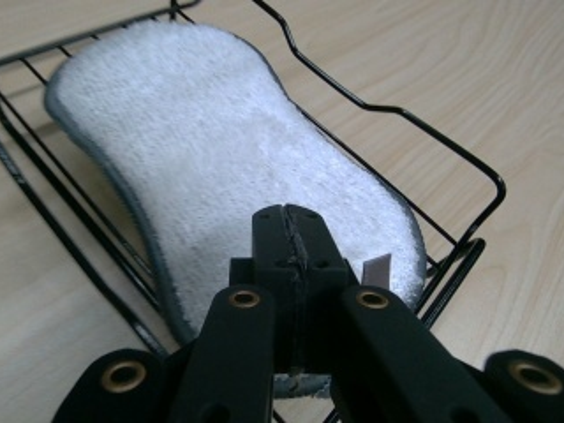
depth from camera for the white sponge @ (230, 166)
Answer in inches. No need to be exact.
Roughly 6 in.
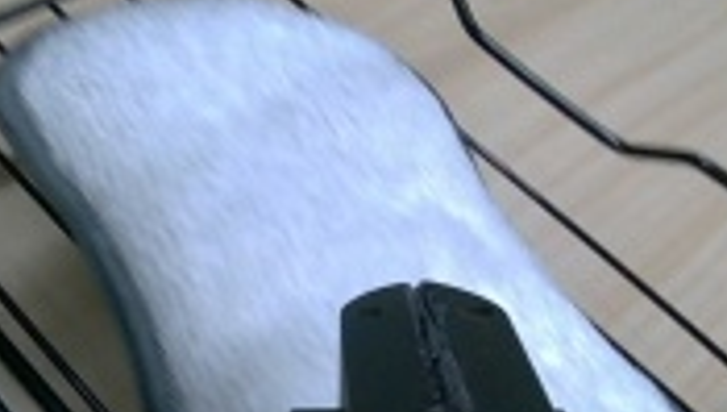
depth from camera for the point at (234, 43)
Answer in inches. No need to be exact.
Roughly 7 in.
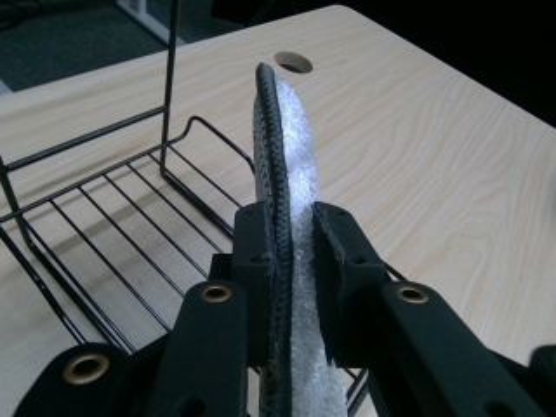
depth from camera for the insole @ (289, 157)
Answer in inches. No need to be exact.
Roughly 5 in.
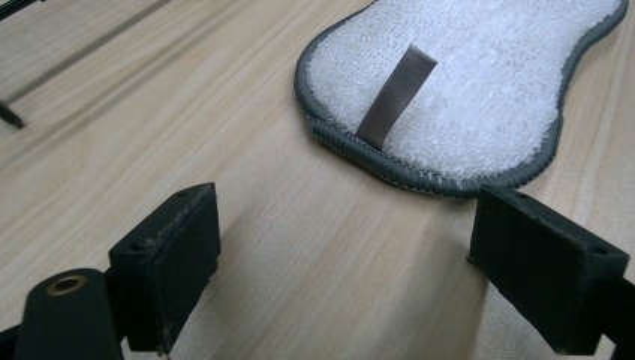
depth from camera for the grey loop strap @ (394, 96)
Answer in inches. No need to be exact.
Roughly 4 in.
